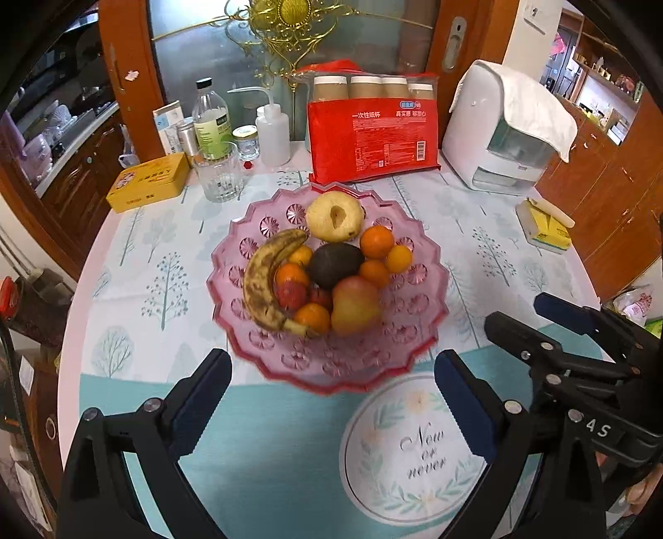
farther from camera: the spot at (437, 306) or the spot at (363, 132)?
The spot at (363, 132)
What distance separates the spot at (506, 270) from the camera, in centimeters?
38.3cm
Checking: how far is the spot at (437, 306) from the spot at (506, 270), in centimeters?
23.5cm
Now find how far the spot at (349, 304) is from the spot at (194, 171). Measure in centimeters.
46.3cm
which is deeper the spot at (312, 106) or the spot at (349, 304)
The spot at (312, 106)
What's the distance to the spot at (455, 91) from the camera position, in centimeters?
43.2cm
